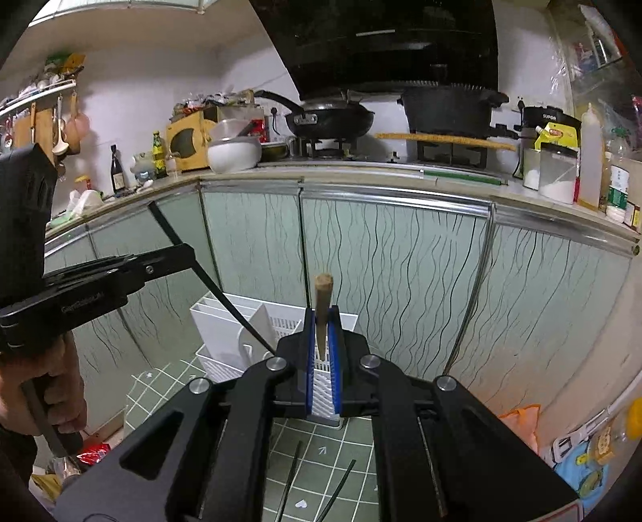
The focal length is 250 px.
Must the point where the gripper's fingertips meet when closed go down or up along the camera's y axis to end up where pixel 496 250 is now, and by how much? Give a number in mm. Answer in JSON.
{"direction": "up", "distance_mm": 49}

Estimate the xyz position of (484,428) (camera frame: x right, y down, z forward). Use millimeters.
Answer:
(47, 49, 45)

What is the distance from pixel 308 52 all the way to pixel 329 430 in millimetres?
1228

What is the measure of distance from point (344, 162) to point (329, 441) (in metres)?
0.62

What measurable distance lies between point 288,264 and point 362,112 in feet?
1.81

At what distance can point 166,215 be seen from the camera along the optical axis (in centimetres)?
72.9

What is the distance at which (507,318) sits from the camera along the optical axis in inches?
16.65

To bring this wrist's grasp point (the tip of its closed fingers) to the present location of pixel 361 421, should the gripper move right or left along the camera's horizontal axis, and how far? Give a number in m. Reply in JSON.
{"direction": "right", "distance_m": 0.070}

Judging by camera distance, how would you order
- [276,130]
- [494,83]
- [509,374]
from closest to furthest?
[509,374] → [494,83] → [276,130]

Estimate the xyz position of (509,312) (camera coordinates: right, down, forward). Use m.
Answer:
(0.425, 0.123, 0.416)

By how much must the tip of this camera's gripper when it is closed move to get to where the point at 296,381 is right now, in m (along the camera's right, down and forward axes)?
(-0.009, 0.006, -0.054)

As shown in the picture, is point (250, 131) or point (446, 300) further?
point (250, 131)

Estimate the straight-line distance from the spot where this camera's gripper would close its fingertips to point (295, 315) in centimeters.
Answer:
21.7

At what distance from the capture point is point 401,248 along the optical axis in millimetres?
526

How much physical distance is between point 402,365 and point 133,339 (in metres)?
0.91

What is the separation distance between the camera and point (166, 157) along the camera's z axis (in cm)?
108.5

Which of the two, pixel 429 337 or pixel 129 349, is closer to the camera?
pixel 429 337

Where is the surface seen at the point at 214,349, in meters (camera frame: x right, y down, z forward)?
(-0.167, 0.150, 0.352)

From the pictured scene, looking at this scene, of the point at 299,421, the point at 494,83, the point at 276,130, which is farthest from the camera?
the point at 276,130

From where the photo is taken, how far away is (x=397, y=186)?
0.47m

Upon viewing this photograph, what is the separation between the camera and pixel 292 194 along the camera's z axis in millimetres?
621

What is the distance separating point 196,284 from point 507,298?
101.9cm

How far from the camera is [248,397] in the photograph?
62 mm

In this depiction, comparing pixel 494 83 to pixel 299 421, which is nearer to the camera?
pixel 299 421

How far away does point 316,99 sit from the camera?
1015 mm

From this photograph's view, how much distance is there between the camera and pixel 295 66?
2.831 ft

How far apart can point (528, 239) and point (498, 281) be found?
0.11 meters
